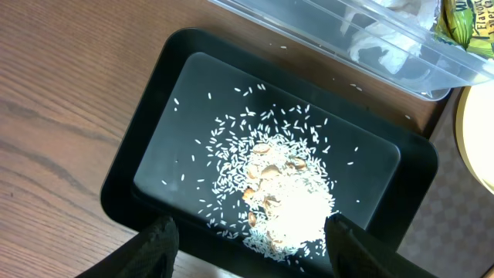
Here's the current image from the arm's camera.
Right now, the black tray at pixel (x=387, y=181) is 227 mm from the gripper tips.
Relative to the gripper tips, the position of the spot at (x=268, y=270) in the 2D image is lower.
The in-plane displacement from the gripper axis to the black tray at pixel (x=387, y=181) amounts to 148 mm to the right and 85 mm down.
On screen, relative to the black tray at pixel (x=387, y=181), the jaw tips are lower.
